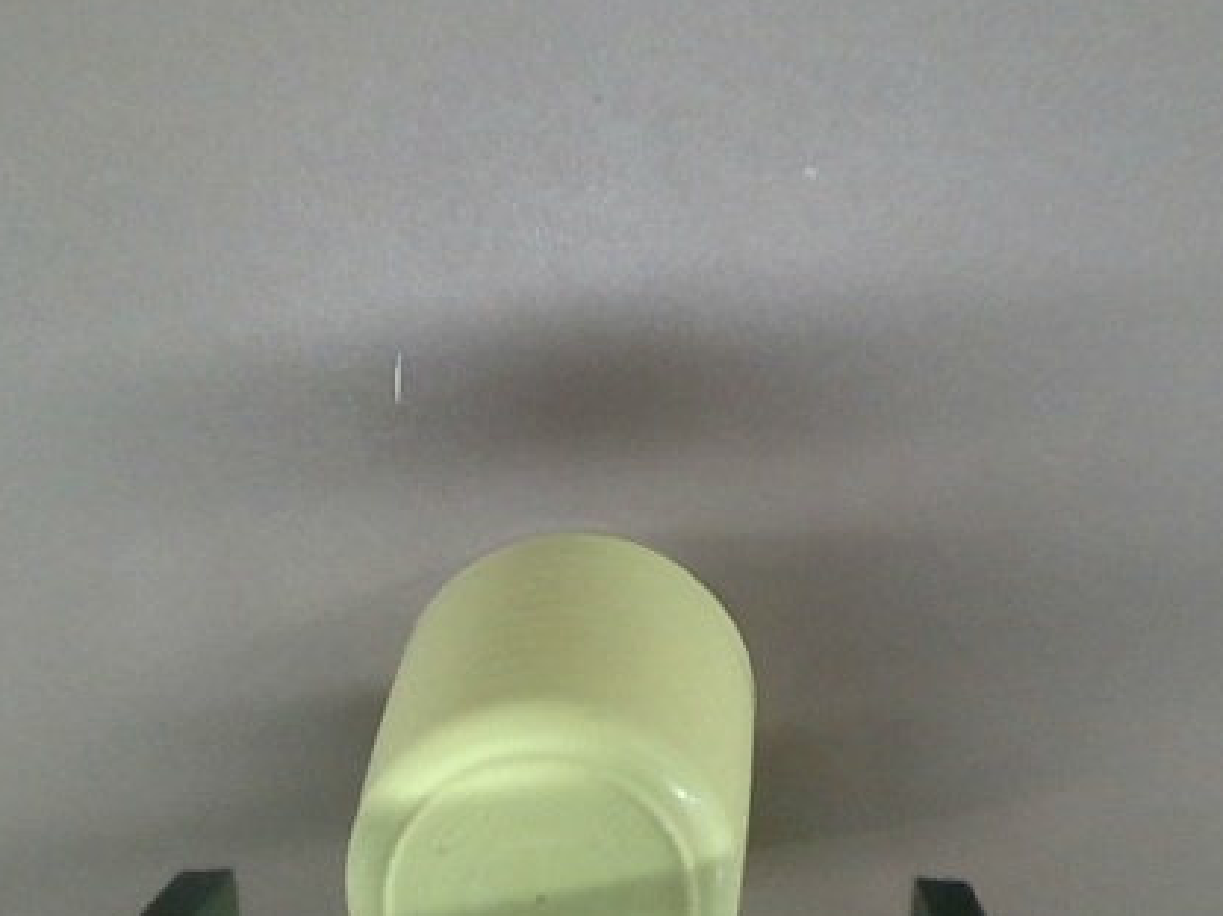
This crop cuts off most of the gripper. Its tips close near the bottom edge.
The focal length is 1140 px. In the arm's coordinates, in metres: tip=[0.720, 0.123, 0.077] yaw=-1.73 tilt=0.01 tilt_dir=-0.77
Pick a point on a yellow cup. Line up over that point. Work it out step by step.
Yellow cup: at (552, 843)
Spot straight below the gripper: (586, 905)
Error right in the image ≈ -0.004 m
Error up in the image ≈ 0.014 m
Image right, in the arm's axes = (cos(yaw), sin(yaw)) = (cos(-1.73), sin(-1.73)) = (-0.159, -0.987)
Image up, in the arm's axes = (-sin(yaw), cos(yaw)) = (0.987, -0.159)
Move = error right × image right + error up × image up = -0.004 × (-0.159, -0.987) + 0.014 × (0.987, -0.159) = (0.014, 0.002) m
Target = tip + move = (0.720, 0.123) + (0.014, 0.002) = (0.734, 0.125) m
Distance to move = √(0.014² + 0.002²) = 0.014 m
Lined up already (within 0.02 m)? 0.014 < 0.02, so yes
